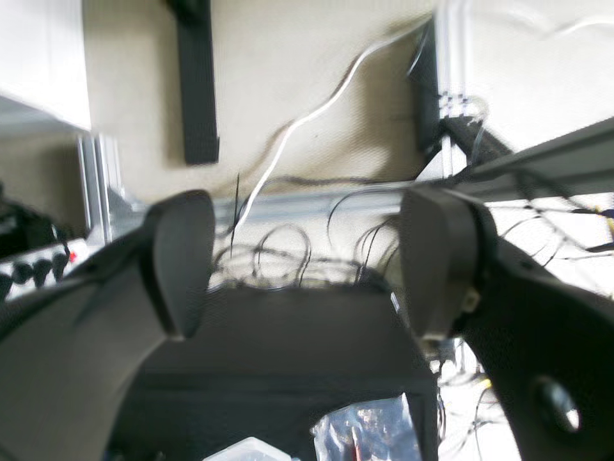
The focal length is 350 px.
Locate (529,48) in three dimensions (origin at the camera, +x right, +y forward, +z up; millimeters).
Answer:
(489, 747, 399)

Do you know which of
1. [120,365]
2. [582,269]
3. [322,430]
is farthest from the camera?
[582,269]

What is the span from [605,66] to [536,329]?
3.170 feet

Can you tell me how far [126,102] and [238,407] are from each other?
0.801 m

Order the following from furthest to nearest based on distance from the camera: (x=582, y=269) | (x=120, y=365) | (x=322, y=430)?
(x=582, y=269)
(x=322, y=430)
(x=120, y=365)

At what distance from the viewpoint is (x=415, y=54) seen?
0.789 meters

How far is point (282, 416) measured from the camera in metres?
0.357

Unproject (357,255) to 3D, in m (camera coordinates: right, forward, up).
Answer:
(0.121, 0.833, -0.061)

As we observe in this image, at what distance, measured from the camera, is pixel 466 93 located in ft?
2.521

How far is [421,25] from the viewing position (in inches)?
30.82

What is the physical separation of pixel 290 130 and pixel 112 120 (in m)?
0.444

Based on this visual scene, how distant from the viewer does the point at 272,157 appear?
33.11 inches

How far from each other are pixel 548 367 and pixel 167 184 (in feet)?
2.936

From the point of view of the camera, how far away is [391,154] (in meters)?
0.811

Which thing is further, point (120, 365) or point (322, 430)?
point (322, 430)

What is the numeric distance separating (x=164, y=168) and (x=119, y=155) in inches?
4.67

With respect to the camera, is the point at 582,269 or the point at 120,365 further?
the point at 582,269

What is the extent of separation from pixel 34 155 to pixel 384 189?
0.830 metres

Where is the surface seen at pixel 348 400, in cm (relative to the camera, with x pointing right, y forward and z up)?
(4.2, 34.6, -17.1)

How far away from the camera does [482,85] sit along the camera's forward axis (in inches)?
30.13

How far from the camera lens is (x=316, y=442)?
0.346m

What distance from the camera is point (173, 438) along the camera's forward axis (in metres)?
0.376

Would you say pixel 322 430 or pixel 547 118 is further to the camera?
pixel 547 118
